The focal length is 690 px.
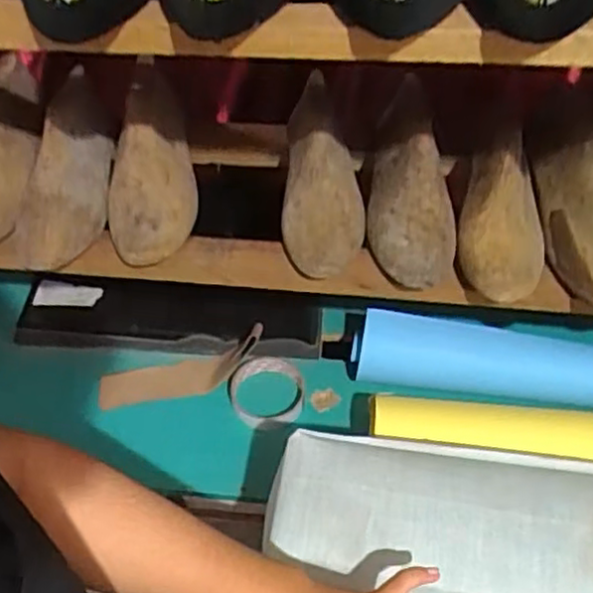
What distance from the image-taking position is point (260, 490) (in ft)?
2.30

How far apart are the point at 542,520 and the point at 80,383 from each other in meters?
0.52

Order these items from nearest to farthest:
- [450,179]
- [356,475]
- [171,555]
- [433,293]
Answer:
1. [171,555]
2. [356,475]
3. [433,293]
4. [450,179]

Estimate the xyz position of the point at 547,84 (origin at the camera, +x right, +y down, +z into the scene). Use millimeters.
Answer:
(227, -188, 675)

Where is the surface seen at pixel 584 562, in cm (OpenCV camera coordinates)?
(21.7, 20.2, 51.0)

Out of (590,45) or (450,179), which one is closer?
(590,45)

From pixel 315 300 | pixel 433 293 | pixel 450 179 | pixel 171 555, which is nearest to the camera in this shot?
pixel 171 555

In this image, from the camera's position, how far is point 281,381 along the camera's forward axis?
78.4cm

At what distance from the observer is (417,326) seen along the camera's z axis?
778 mm

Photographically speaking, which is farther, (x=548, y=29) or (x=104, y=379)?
(x=104, y=379)

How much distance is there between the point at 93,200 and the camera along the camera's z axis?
0.65m

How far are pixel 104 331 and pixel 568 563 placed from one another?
0.57 m

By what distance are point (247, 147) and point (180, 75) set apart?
9.6cm

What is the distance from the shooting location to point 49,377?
796 mm

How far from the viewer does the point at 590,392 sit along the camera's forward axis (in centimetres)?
74.2

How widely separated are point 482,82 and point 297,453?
1.266ft

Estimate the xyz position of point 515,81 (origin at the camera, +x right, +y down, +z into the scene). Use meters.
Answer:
(0.198, -0.191, 0.675)

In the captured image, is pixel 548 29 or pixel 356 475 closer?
pixel 548 29

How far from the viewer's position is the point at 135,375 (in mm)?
794

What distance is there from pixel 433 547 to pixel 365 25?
362 mm

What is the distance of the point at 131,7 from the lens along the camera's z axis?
0.42 metres

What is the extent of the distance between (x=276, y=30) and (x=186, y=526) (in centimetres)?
29.8

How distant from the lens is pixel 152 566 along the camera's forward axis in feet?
1.25
